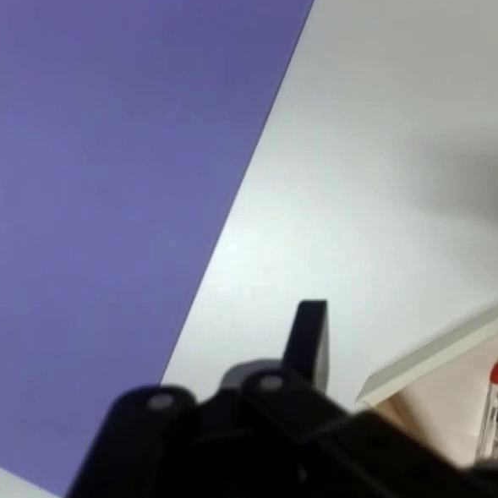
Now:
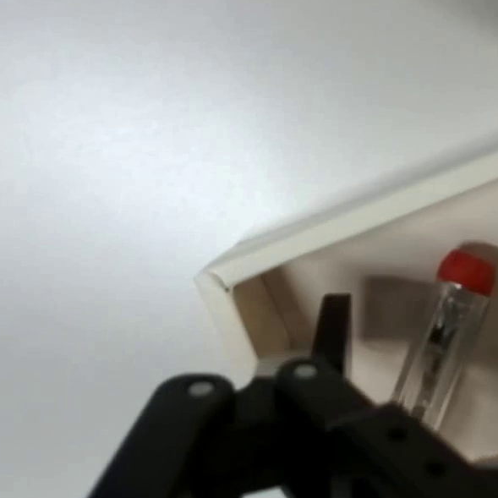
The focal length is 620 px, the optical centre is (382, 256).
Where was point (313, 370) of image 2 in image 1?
on the gripper
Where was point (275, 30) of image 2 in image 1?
[378, 253]
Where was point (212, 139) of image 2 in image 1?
[350, 318]
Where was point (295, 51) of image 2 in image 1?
[391, 262]
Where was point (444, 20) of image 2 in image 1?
[473, 233]
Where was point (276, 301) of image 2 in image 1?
[399, 407]
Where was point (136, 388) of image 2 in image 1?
hidden
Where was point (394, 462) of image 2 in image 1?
on the gripper
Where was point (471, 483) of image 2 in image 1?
on the gripper
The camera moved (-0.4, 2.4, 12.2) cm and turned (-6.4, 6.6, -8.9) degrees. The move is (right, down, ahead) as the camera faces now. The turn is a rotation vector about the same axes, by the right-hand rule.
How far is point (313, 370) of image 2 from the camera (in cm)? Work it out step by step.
In image 1: it moves with the camera, so can't triangulate
Estimated depth ~ 11.9 cm
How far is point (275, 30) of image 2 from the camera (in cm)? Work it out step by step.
In image 1: (378, 253)
Lens distortion: small
With the camera's turn undone = (378, 253) rotated by (6.4, -6.6, 8.9) degrees = (312, 177)
Shift in y = 177 - 30 = 147 px
Pixels from centre = 177 - 256 = -79 px
Depth = (focal length * move down - pixels from centre * move ahead) / shift = (620 * 2.4 - (-79) * 12.2) / 147 = (1488 - (-963.8)) / 147 = 2451.8 / 147 = 16.7 cm
